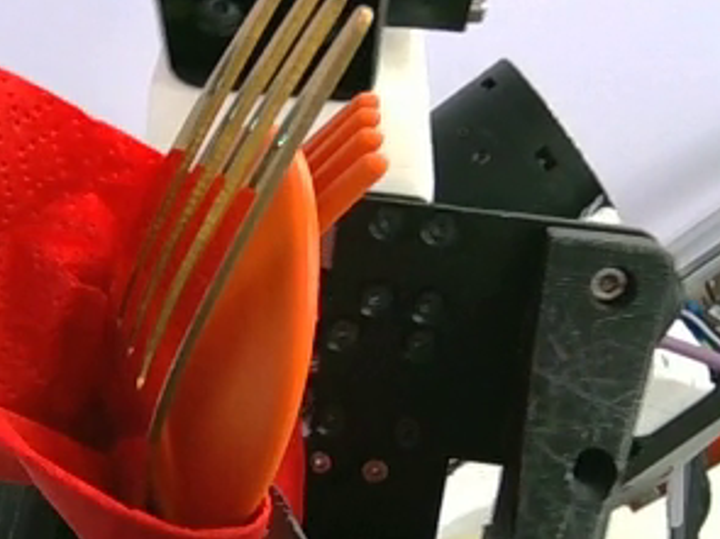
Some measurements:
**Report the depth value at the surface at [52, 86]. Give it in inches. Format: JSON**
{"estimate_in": 25.2}

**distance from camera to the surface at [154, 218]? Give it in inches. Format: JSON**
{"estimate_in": 4.0}

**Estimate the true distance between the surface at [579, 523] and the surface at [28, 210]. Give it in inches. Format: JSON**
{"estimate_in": 4.3}

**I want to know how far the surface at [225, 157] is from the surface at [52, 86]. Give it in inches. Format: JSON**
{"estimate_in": 23.0}

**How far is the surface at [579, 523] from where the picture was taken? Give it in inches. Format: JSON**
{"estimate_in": 6.4}

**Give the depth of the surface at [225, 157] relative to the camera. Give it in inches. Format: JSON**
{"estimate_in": 3.9}

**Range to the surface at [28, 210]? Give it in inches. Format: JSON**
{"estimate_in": 3.8}

